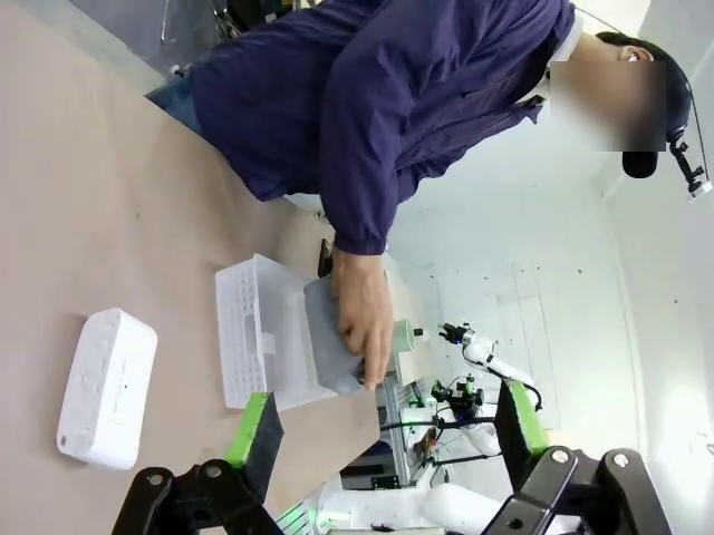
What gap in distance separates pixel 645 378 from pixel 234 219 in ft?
12.52

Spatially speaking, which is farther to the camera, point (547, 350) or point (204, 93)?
point (547, 350)

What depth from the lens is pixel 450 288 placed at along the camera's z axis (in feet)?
12.13

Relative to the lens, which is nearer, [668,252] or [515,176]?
[668,252]

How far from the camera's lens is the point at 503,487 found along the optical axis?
10.320 ft

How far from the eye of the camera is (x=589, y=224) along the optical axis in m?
3.31

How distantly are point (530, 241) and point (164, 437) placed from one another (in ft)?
11.83

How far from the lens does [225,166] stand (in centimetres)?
63.8

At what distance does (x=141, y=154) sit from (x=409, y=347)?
0.82 m

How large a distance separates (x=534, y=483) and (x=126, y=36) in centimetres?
213.3

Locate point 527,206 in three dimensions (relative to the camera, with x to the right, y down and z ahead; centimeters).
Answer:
(158.9, -62.7, 352.6)

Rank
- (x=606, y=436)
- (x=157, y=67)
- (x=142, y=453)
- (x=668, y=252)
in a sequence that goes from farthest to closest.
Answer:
(x=606, y=436), (x=668, y=252), (x=157, y=67), (x=142, y=453)

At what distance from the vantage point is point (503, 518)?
6.7 cm

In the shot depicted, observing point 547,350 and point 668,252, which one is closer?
point 668,252

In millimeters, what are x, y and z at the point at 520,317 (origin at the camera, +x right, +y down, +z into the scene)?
(1467, 390, 3426)

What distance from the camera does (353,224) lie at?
0.51 m

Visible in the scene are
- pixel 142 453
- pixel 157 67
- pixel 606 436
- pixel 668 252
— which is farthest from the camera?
pixel 606 436

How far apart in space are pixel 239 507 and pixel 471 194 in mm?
3918

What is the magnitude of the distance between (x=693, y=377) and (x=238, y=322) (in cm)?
340.5

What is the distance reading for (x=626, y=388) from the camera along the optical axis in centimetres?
297.4

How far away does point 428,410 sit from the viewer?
2.53 meters

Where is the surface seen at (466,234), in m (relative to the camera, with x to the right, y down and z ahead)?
(1.027, -0.366, 3.683)

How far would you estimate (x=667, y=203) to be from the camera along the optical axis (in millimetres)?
2596
